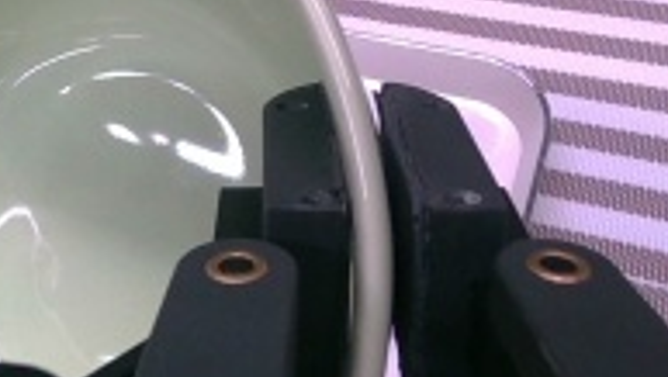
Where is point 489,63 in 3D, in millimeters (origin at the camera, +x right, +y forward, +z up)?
(56, 274, 46)

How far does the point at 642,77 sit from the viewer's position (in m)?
0.285

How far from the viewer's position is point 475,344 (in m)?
0.076

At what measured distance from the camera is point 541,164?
250 millimetres

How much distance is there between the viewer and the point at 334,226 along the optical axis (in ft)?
0.247

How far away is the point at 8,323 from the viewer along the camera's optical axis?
0.524 ft

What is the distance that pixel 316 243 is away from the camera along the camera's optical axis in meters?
0.075

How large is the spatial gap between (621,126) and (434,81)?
68 mm

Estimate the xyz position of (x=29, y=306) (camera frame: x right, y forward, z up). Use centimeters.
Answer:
(-6.5, 16.0, -2.5)

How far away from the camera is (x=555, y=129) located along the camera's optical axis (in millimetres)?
277

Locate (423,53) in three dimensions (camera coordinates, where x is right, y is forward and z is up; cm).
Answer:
(3.4, 28.4, 5.1)

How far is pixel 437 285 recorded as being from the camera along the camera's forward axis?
7.6 cm

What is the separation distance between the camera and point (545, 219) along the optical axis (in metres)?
0.258
